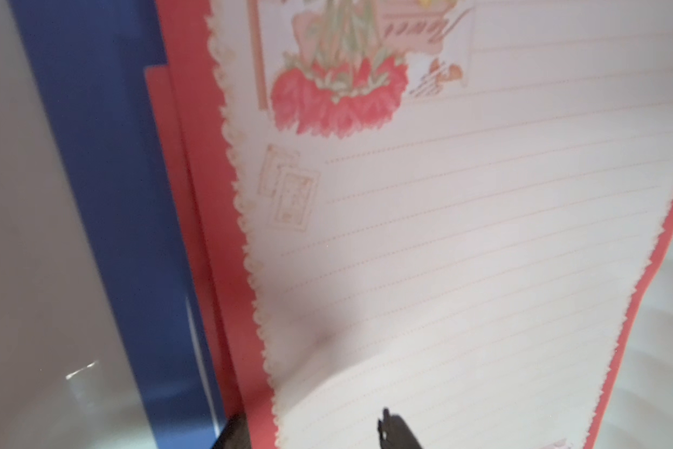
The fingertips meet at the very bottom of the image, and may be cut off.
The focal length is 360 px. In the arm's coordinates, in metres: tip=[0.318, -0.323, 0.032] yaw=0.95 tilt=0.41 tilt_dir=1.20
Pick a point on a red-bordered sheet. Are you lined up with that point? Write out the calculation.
Red-bordered sheet: at (457, 92)
Going straight down, the gripper lands at: (295, 396)
Error right in the image ≈ 0.038 m
Error up in the image ≈ 0.079 m
Image right, in the arm's axes = (cos(yaw), sin(yaw)) = (cos(0.95), sin(0.95)) = (0.582, 0.813)
Image up, in the arm's axes = (-sin(yaw), cos(yaw)) = (-0.813, 0.582)
Move = error right * image right + error up * image up = 0.038 * (0.582, 0.813) + 0.079 * (-0.813, 0.582) = (-0.042, 0.077) m
New position = tip + move = (0.318, -0.323) + (-0.042, 0.077) = (0.276, -0.246) m
Length of the move = sqrt((-0.042)^2 + 0.077^2) = 0.088 m
Lined up (within 0.02 m)? 0.088 >= 0.02, so no
